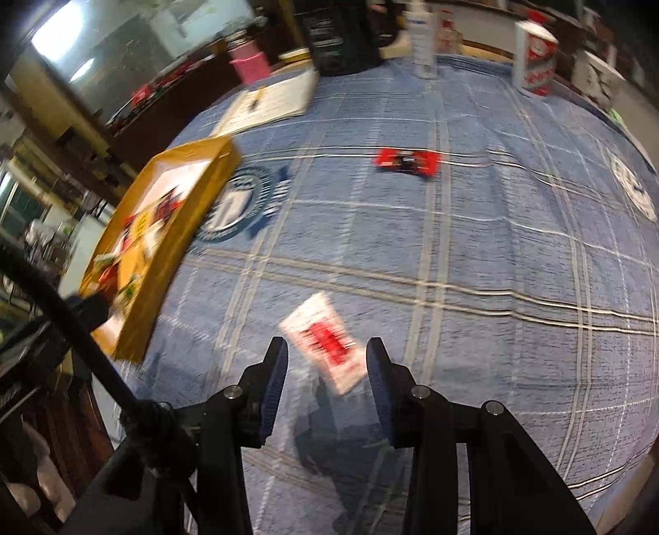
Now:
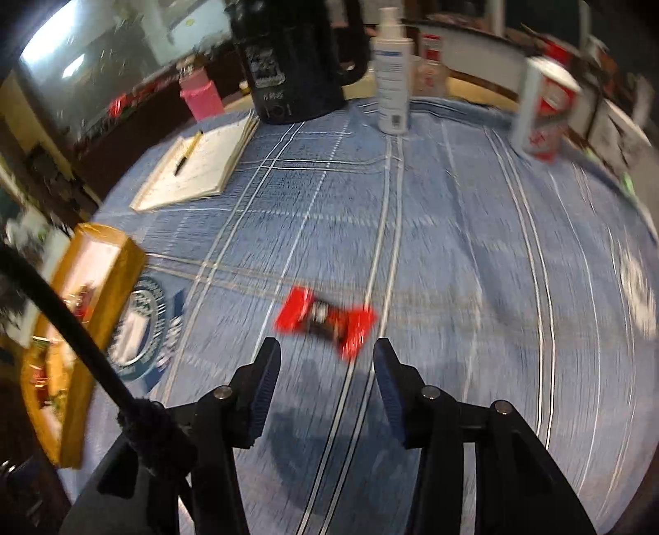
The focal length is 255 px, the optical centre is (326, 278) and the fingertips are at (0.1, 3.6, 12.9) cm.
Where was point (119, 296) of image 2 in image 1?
[217, 183]
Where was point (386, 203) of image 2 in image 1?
[433, 112]
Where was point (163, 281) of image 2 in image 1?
[265, 165]
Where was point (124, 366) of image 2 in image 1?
[222, 229]
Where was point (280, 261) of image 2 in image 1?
[370, 140]
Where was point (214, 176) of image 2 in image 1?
[294, 105]
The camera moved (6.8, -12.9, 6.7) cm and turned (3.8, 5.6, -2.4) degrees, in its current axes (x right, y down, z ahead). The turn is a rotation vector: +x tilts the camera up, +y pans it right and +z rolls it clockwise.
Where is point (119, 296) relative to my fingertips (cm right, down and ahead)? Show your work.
Match in image 1: (217, 183)
Lens distortion: too large to triangulate
Estimated depth ≈ 20.4 cm
Right of the camera ≈ -22.2 cm
Down from the camera ≈ 1.9 cm
Offset = (right, down, depth) - fingertips = (-22.2, 1.9, 20.4) - (0.1, 3.6, 12.9) = (-22.3, -1.7, 7.5) cm
Between the fingers? no
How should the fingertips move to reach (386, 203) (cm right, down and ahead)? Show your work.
Match in image 1: (433, 112)
Lens distortion: too large to triangulate
Estimated depth ≈ 22.1 cm
Right of the camera ≈ 5.4 cm
Down from the camera ≈ -6.9 cm
Offset = (right, down, depth) - fingertips = (5.4, -6.9, 22.1) - (0.1, 3.6, 12.9) = (5.3, -10.5, 9.2) cm
Between the fingers? no
